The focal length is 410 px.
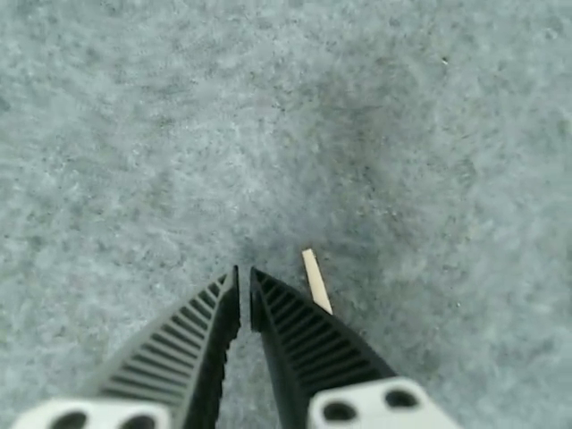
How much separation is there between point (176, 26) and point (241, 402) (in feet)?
0.530

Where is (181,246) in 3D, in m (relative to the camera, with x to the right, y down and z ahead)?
(-0.040, 0.016, 0.173)

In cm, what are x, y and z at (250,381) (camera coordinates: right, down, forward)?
(-1.0, 6.9, 16.3)

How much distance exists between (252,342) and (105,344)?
6.1 centimetres

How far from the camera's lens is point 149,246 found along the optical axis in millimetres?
173

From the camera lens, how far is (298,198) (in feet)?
0.589

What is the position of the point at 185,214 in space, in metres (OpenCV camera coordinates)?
(-0.039, 0.003, 0.174)

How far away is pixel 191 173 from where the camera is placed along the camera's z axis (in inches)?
6.95

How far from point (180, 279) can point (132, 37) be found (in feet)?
0.352

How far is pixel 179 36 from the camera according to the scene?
7.10 inches

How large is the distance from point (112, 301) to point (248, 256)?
59 mm

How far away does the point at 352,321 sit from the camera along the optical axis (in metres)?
0.174

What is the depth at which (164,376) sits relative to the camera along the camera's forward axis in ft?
0.281

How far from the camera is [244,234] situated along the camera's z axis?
0.175 metres

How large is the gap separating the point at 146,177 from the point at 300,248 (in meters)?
0.074

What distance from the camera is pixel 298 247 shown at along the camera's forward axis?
177 millimetres

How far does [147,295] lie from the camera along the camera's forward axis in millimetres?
171

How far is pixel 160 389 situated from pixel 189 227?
0.096 meters
